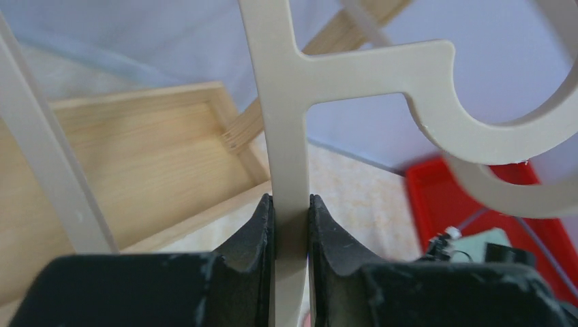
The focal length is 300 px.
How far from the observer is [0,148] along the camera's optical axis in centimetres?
37.1

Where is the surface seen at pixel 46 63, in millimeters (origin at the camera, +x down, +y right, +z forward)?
(-156, -388, 456)

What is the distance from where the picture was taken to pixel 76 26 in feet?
1.553

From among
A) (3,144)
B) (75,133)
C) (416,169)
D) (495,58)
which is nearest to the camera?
(3,144)

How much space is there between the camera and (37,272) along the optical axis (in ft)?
1.114

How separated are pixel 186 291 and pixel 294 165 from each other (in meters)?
0.082

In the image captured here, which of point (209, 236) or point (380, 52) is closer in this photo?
point (380, 52)

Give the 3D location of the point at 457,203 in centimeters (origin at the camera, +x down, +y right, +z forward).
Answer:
(11.7, 48.3, 86.2)

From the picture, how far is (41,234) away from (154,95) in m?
0.250

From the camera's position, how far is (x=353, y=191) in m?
0.751

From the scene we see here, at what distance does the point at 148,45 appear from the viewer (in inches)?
20.35

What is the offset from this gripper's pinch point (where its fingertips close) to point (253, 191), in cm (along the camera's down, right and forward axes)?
(2.9, -6.9, 36.0)

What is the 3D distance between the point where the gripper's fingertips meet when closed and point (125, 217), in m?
0.366

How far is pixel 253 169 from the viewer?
562 millimetres

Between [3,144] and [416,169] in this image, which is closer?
[3,144]

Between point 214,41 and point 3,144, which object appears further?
point 214,41

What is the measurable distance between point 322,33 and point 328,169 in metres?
0.406

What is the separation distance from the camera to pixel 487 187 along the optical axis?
0.535ft

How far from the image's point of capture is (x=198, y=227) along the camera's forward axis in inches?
17.13

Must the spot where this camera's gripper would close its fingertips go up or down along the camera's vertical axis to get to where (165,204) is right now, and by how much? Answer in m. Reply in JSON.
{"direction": "down", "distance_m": 0.044}

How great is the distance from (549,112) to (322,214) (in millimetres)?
88

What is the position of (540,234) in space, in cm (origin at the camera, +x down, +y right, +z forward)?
(17.1, 59.1, 69.8)

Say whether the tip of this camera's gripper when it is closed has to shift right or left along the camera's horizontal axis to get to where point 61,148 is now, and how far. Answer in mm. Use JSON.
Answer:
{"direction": "left", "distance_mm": 95}

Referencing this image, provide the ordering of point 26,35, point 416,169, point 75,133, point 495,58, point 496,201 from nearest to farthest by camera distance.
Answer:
1. point 496,201
2. point 75,133
3. point 26,35
4. point 495,58
5. point 416,169

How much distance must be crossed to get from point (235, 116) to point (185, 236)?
9.83 inches

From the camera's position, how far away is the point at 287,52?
0.096 m

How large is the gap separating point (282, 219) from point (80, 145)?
0.438 metres
